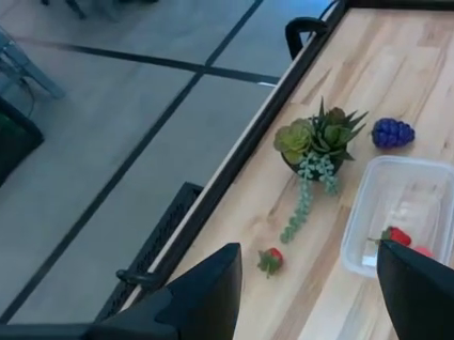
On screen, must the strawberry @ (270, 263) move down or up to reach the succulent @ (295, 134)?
Up
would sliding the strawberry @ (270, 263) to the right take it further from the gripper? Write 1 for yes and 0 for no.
0
